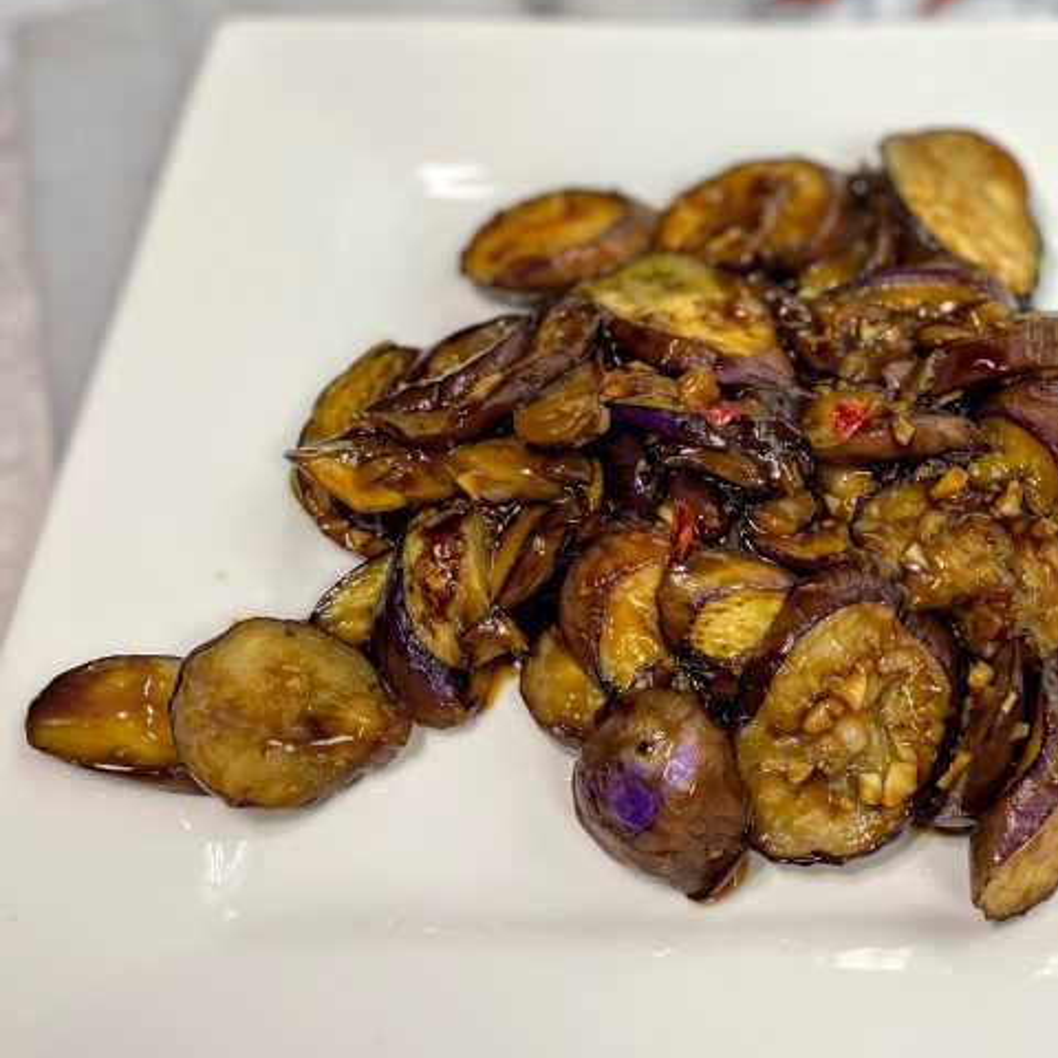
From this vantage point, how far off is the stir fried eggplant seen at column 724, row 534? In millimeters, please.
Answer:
about 516 millimetres
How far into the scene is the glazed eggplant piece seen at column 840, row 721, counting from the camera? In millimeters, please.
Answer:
about 484 millimetres
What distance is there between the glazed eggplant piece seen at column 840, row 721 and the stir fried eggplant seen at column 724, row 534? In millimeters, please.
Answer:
about 50 millimetres
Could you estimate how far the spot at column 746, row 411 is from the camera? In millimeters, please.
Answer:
about 520 millimetres
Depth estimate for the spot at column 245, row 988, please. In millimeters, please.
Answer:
about 479 millimetres
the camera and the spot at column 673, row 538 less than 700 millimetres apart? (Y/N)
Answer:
Y
